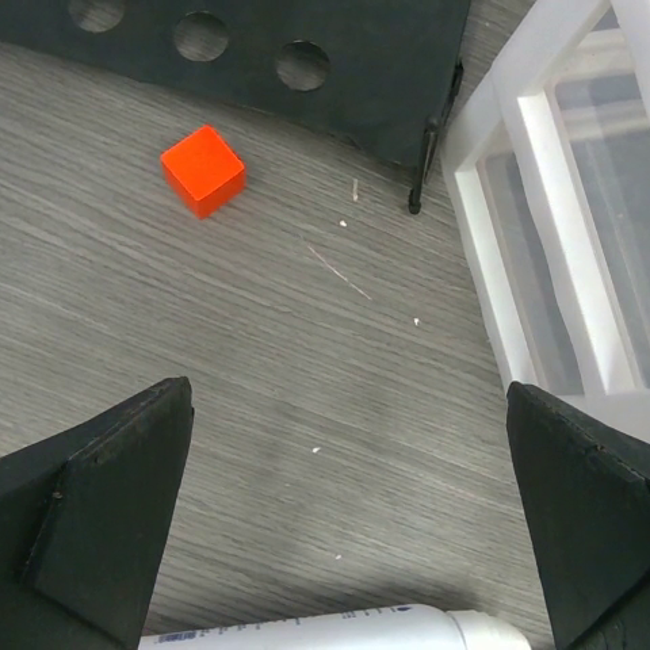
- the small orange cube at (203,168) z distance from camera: 9.2 inches
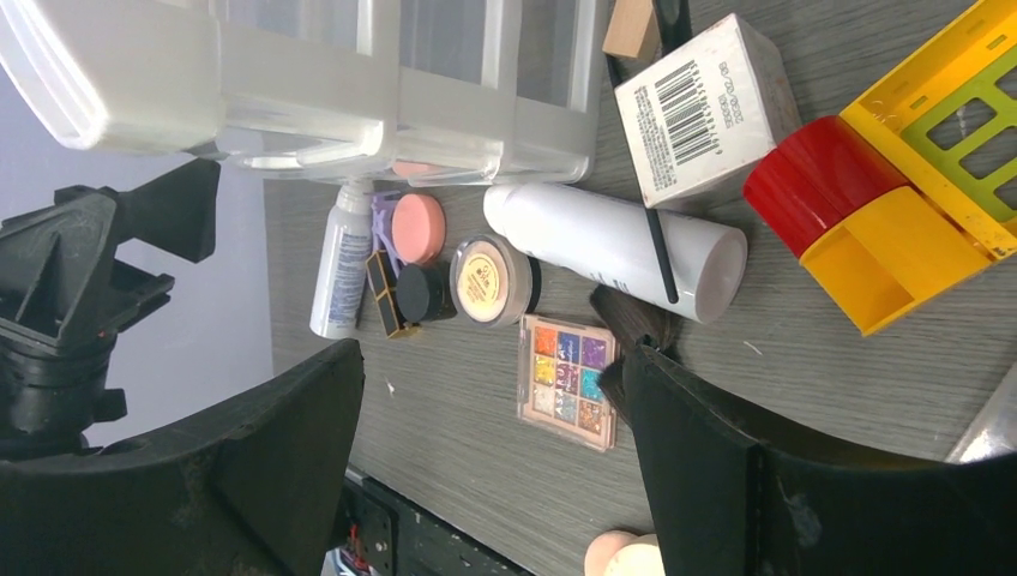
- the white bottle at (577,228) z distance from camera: 10.2 inches
